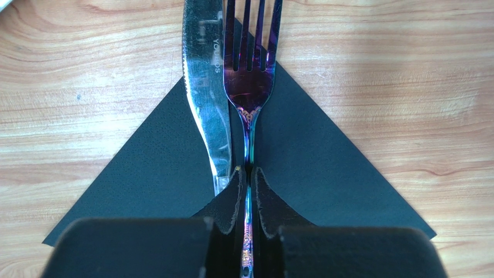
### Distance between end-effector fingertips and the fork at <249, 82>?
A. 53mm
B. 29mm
A. 53mm

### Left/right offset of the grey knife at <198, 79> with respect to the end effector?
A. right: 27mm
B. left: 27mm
B. left: 27mm

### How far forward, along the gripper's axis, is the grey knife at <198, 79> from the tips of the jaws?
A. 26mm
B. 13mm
A. 26mm

